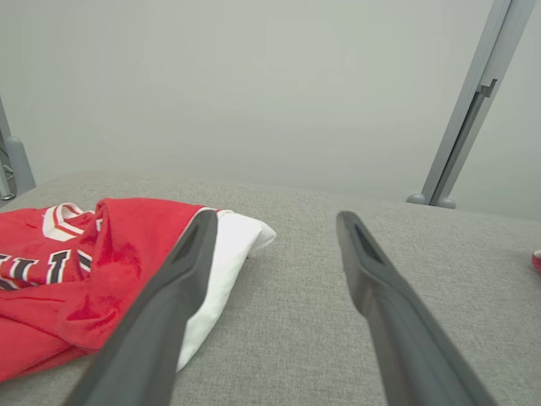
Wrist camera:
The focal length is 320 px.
Point (x=423, y=241) is how far from point (x=40, y=358) (cm)? approx. 32.7 centimetres
Figure out whether point (x=40, y=358) or point (x=439, y=1) is nearer the camera. point (x=40, y=358)
Which object lies further away from the lens, point (x=423, y=241) or point (x=414, y=212)? point (x=414, y=212)
Work out how far point (x=95, y=313) is from point (x=387, y=348). (Unit: cm) approx. 16.4 centimetres
How far does the camera sit from point (x=387, y=348) (cm)? approx. 6.6 centimetres
In three-dimensional space, how far apart are point (x=99, y=55) and point (x=414, y=212) (cm)? approx. 65.0 centimetres
Depth reading at point (x=95, y=313) (cm)? approx. 17.4 centimetres
how far away is point (x=99, y=55) from the camera in this shot
(Unit: cm) approx. 63.0 centimetres
